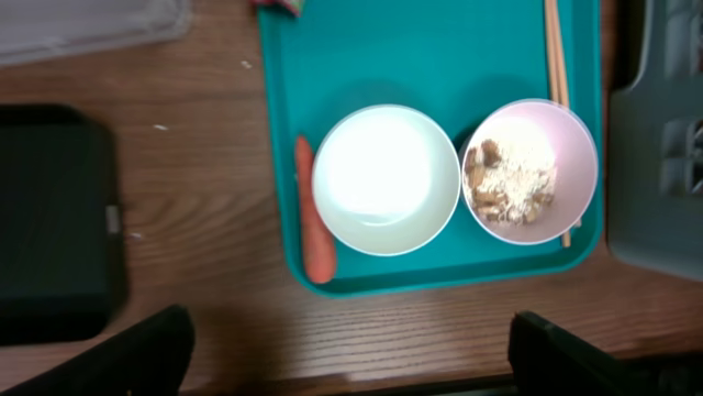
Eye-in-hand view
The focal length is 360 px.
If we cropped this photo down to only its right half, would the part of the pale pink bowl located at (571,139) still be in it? yes
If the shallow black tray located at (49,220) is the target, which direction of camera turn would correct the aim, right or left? left
